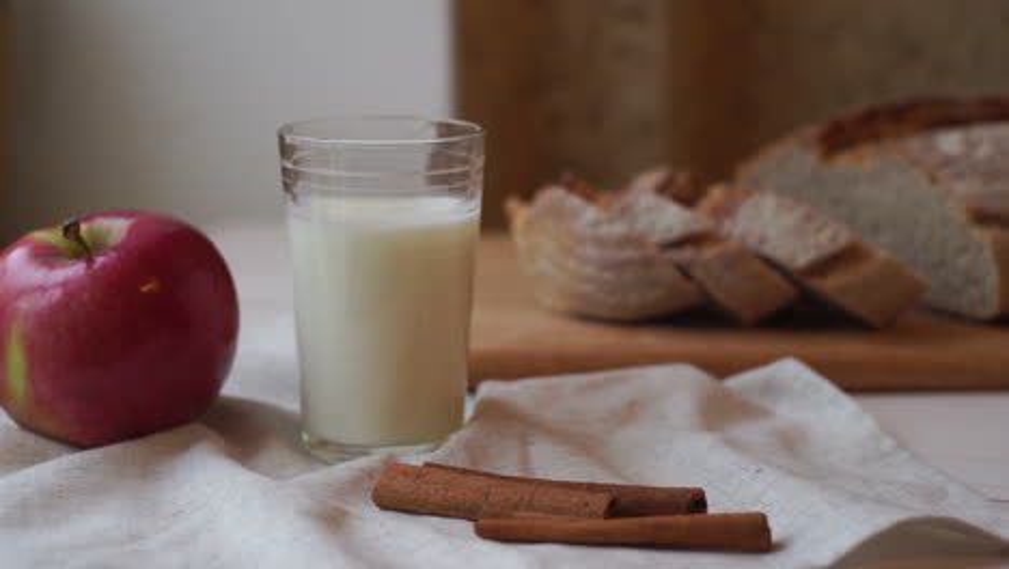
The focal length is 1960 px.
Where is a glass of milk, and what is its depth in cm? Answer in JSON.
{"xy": [382, 276], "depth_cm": 71.1}
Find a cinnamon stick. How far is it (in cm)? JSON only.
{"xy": [639, 531], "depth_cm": 63.0}
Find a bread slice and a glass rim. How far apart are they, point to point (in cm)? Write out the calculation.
Bread slice: pixel (816, 253), depth: about 87.5 cm
Glass rim: pixel (378, 119), depth: about 73.8 cm
Gap across the image: about 19.2 cm
Depth gap = 87.5 - 73.8 = 13.7 cm
Total distance = sqrt(gap across the image^2 + depth gap^2) = sqrt(19.2^2 + 13.7^2) = 23.6 cm
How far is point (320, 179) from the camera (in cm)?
71.1
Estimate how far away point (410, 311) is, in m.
0.717
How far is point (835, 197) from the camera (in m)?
1.039
